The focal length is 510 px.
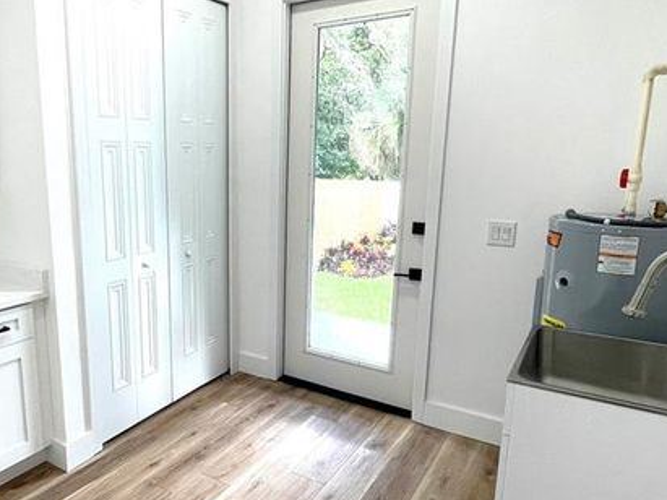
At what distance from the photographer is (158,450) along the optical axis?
92.7 inches

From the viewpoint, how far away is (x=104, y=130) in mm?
2127

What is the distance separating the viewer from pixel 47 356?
2.04m

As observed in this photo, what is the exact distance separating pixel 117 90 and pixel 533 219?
1.93 meters

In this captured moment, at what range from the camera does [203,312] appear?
2.95 m

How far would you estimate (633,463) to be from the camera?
1.42 m

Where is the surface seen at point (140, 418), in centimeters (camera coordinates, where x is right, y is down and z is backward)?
(-102, 88, -253)

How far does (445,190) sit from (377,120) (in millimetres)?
518

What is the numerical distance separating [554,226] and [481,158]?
57 cm

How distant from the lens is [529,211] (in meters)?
2.50

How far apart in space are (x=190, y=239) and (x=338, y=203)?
85 cm

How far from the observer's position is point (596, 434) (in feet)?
4.72

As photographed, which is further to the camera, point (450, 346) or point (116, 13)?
point (450, 346)

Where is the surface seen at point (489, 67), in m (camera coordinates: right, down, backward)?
(0.64, -0.81, -2.49)

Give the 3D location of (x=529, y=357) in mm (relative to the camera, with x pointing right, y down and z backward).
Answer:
(580, 339, -1797)

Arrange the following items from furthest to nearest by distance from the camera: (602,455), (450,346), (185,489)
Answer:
(450,346)
(185,489)
(602,455)

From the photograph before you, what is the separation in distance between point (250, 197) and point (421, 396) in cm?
144

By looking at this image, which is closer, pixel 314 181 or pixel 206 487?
pixel 206 487

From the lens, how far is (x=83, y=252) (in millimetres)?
2073

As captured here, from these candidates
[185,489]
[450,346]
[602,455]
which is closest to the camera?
[602,455]

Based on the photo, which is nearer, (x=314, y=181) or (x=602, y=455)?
(x=602, y=455)

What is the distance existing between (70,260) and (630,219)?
6.91 ft

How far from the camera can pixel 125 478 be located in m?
2.13
